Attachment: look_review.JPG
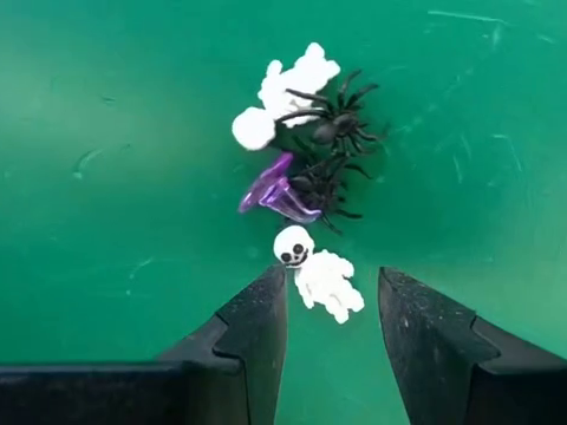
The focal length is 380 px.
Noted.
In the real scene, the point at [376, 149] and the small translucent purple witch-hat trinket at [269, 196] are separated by 0.036 m, point to point.
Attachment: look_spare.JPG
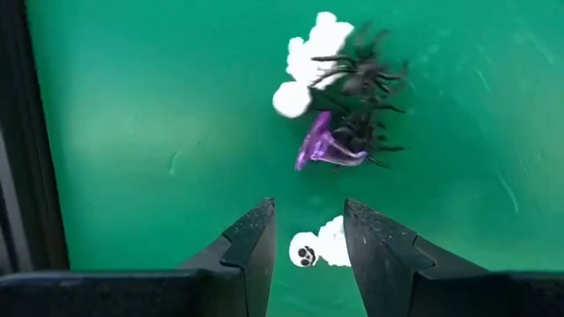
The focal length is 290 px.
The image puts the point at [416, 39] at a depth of 0.094 m.
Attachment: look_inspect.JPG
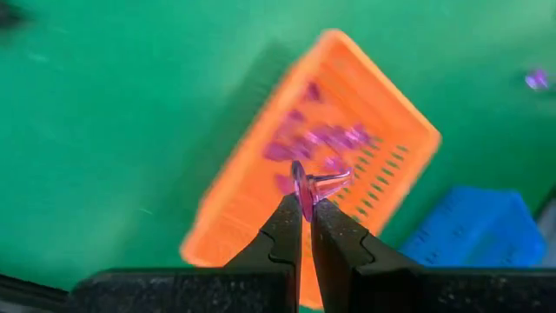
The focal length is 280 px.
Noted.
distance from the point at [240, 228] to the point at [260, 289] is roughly 0.186 m
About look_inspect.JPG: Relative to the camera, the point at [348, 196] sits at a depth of 0.226 m.
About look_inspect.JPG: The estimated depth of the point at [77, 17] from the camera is 0.155 m.
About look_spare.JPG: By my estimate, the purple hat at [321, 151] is 0.106 m from the camera.
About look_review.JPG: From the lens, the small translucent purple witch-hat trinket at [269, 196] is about 0.119 m away.
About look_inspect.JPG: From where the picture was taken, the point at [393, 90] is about 0.171 m away.
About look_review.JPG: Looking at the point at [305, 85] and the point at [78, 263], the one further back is the point at [78, 263].
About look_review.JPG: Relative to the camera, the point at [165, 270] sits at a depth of 0.139 m.
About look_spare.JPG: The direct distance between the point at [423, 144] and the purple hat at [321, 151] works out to 0.037 m.
